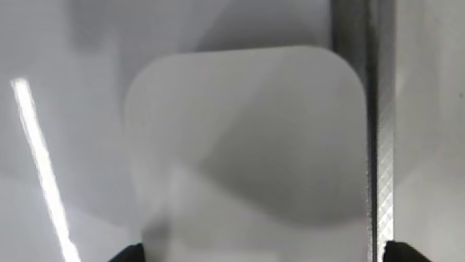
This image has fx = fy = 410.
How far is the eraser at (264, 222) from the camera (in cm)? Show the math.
Actual size ≈ 5.9 cm
Opposite edges: (143, 222), (367, 222)
Apparent size = 367 - 143 = 224 px
Distance = focal length · actual size / apparent size = 410 · 5.9 / 224 = 10.8 cm
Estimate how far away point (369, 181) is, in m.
0.14
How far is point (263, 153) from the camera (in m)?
0.10
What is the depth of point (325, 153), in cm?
10.1
